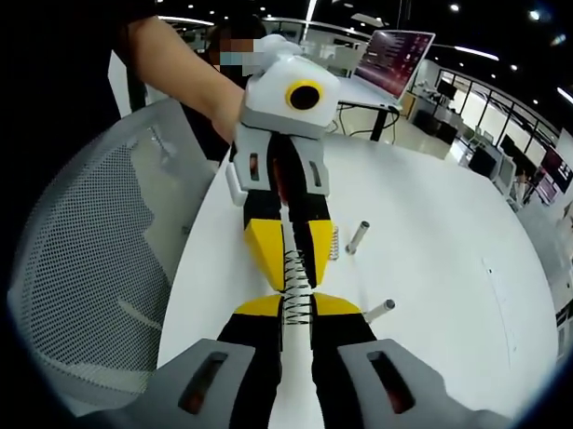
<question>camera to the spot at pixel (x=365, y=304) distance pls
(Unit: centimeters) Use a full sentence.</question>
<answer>The distance from the camera to the spot at pixel (x=365, y=304) is 21.1 centimeters.</answer>
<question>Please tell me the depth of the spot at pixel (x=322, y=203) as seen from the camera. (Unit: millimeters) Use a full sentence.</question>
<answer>The camera sees the spot at pixel (x=322, y=203) at a depth of 150 millimeters.</answer>
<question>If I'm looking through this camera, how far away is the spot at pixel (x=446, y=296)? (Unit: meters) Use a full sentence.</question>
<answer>From the lens, the spot at pixel (x=446, y=296) is about 0.214 meters away.</answer>
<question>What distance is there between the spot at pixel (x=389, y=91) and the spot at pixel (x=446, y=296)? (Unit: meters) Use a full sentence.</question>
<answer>Going straight from the spot at pixel (x=389, y=91) to the spot at pixel (x=446, y=296) covers 0.488 meters.</answer>
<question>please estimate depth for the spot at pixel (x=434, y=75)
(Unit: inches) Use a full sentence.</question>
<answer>From where the picture was taken, the spot at pixel (x=434, y=75) is about 132.8 inches away.</answer>
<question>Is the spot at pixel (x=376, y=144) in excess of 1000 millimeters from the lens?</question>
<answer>Nope.</answer>
